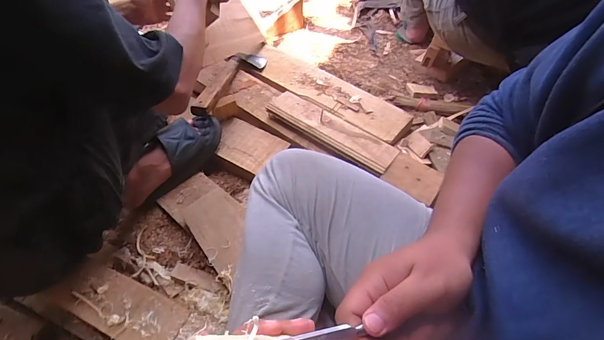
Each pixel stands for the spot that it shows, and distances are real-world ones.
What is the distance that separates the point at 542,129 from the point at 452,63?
773mm

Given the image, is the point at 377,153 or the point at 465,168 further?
the point at 377,153

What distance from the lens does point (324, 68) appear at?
103.3 centimetres

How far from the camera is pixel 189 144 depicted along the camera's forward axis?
2.608 ft

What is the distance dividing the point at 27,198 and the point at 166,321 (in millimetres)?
291

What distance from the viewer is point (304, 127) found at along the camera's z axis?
0.818 metres

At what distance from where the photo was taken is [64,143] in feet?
1.837

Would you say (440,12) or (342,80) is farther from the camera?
(342,80)

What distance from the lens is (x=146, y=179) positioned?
0.758 meters

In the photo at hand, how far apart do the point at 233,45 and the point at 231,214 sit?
0.482m

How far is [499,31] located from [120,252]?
914mm

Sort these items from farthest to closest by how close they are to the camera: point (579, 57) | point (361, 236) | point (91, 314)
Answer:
point (91, 314)
point (361, 236)
point (579, 57)

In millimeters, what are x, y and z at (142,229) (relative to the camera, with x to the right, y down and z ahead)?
(-352, 130, 775)

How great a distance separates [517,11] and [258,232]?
0.661 m

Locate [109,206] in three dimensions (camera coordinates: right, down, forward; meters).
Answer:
(-0.339, 0.064, 0.618)

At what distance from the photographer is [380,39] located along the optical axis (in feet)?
3.804

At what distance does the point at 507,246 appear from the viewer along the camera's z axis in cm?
31.2

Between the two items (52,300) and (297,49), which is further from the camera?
(297,49)

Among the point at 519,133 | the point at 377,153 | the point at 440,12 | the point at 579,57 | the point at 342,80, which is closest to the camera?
the point at 579,57

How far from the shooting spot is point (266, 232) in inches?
21.76

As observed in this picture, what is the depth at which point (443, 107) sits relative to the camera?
95.0cm

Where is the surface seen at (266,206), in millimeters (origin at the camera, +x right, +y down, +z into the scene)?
(-58, 60, 582)

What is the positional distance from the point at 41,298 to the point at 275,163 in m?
0.508
